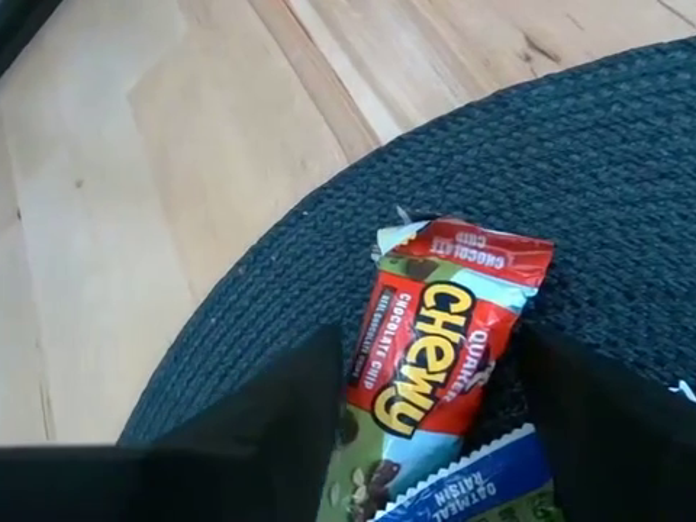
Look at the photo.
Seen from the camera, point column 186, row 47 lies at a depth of eight inches.
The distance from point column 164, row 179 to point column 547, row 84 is six inches.
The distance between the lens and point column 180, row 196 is eight inches.
